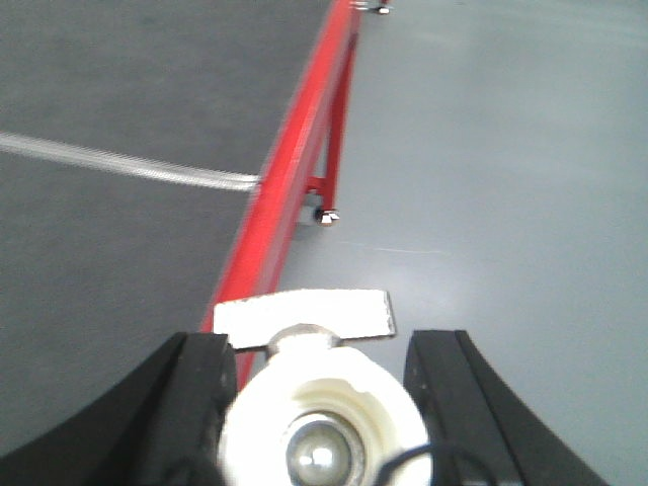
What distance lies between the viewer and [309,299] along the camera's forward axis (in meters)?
0.151

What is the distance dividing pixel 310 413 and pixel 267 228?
17.68 inches

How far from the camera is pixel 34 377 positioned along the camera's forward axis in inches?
16.69

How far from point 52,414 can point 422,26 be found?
2418 mm

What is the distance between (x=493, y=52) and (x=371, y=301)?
2.319 metres

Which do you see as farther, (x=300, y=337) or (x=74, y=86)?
(x=74, y=86)

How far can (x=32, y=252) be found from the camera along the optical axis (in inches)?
20.16

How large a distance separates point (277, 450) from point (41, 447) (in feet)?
0.136

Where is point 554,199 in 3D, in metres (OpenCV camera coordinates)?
(0.786, -0.067, 1.635)

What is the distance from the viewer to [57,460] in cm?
7.1

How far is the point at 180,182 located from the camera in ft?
1.935

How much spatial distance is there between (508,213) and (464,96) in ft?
1.963

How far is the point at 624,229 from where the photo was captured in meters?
1.558

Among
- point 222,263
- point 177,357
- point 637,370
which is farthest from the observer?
point 637,370

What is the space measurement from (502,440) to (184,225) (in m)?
0.497

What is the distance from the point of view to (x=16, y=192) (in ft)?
1.868

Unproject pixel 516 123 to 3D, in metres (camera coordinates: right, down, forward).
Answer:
(0.765, -0.366, 1.884)

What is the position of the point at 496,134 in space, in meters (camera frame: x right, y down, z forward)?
(0.678, -0.319, 1.851)

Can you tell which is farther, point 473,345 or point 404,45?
point 404,45

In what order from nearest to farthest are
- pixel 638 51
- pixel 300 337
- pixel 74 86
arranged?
pixel 300 337
pixel 74 86
pixel 638 51

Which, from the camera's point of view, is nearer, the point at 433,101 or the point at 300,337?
the point at 300,337

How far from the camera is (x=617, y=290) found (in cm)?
145.6

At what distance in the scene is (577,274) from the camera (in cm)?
147.3
